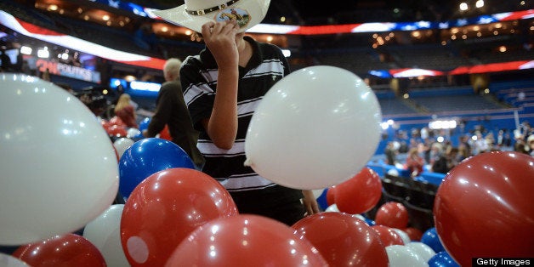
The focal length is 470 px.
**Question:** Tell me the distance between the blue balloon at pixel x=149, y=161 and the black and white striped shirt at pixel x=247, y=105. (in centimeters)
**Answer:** Looks like 45.6 centimeters.

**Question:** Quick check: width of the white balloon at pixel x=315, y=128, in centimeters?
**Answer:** 26.4 centimeters

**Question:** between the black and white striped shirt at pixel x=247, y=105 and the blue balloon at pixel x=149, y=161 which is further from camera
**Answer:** That would be the blue balloon.

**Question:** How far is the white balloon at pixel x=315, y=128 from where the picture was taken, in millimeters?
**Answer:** 1031 millimeters or so.

